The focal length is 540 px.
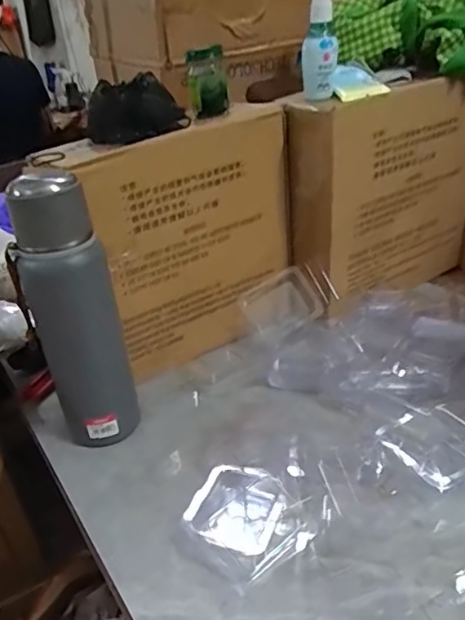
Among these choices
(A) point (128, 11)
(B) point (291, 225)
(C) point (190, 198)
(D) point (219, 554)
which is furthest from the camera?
(A) point (128, 11)

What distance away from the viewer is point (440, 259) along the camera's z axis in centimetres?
87.1

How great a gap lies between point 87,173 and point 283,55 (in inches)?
17.97

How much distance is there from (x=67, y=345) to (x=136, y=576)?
246 mm

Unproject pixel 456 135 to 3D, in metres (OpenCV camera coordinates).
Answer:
(0.291, -0.224, 0.781)

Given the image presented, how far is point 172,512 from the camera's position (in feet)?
1.580

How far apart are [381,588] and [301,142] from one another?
1.645ft

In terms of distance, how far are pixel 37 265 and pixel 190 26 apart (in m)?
0.496

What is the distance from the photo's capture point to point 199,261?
67.9 centimetres

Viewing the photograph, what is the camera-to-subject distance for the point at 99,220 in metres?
0.581

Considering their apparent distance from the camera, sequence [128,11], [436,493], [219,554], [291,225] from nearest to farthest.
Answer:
[219,554]
[436,493]
[291,225]
[128,11]

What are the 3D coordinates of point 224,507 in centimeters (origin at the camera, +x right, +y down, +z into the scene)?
(-0.7, 17.7, 46.9)

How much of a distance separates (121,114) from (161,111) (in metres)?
0.065

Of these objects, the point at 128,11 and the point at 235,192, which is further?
the point at 128,11

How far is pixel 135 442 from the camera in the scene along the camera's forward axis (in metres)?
0.579

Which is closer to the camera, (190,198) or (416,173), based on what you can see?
(190,198)

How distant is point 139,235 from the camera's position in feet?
2.025

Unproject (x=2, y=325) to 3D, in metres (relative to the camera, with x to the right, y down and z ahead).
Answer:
(-0.335, 0.023, 0.773)

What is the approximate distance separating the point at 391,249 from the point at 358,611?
0.519 m

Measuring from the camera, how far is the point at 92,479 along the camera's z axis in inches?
20.91

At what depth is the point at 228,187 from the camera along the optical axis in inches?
26.40

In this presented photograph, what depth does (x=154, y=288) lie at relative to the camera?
0.652 metres
